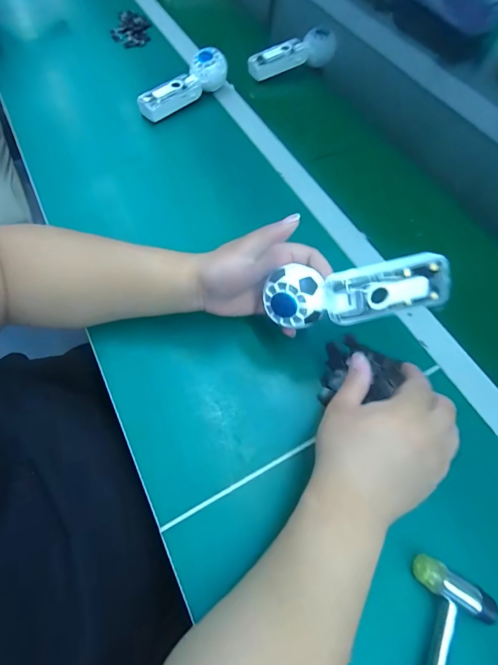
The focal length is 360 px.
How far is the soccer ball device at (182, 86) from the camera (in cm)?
62.6
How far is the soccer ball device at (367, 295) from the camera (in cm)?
34.8
